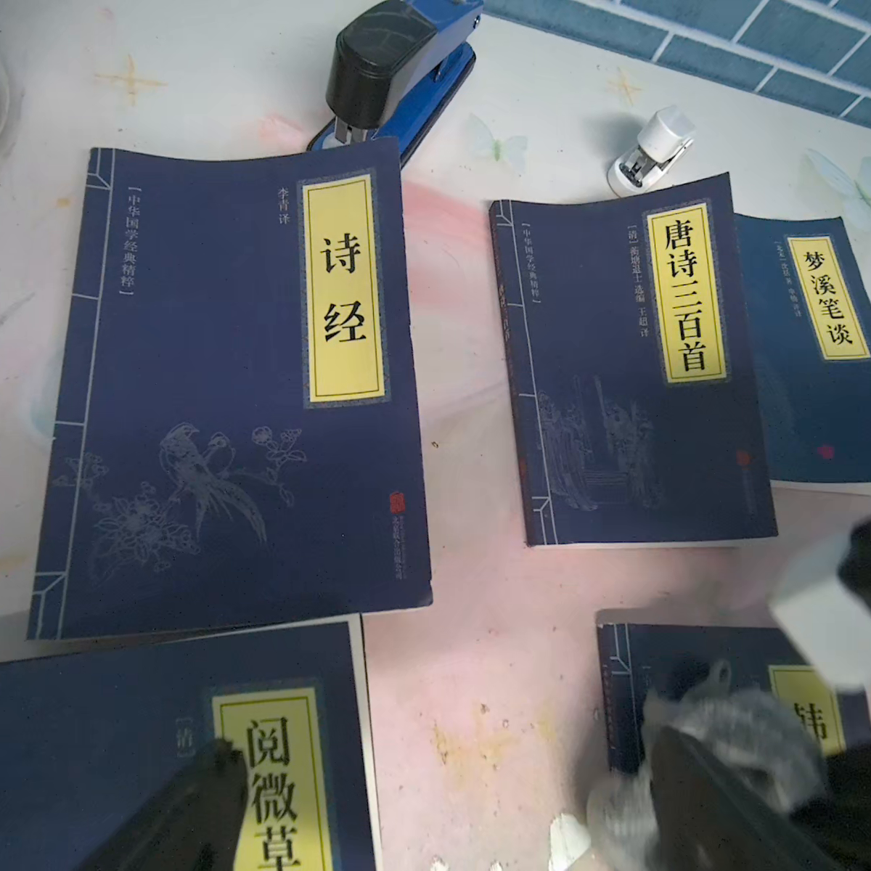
Ignoring left-right and up-down, how far ahead of the fingers along the approach axis is the grey cloth near (755, 736)?
[A] 0.048 m
[B] 0.024 m
=> A
offset fingertips→the stapler near (402, 59), gripper frame, all three axes
[A] 0.019 m left, then 0.138 m down, then 0.192 m forward
[B] 0.019 m left, then 0.138 m up, then 0.192 m forward
=> B
Distance, please: fingertips to the cover near (238, 479).
[A] 0.122 m
[B] 0.042 m
[C] 0.025 m
[D] 0.072 m
=> A
gripper to the grey cloth near (755, 736): go left or go right?
[A] left
[B] right
=> B
